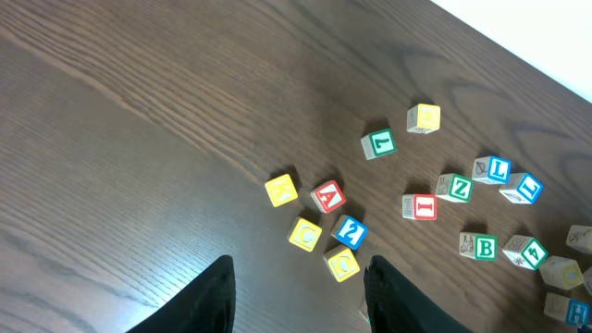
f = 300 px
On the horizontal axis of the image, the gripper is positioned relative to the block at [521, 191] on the left.
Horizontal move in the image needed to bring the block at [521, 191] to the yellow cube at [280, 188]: left.
